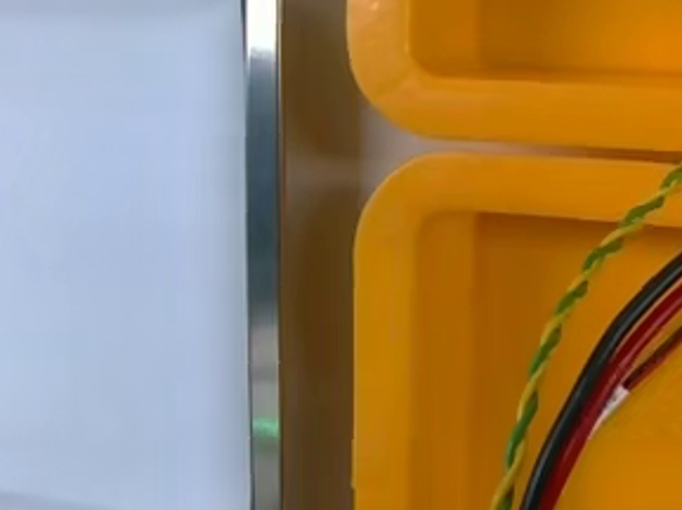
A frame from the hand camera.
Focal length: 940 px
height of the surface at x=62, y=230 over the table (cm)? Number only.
0.0
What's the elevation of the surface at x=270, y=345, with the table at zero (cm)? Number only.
3.4
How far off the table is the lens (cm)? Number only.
29.7
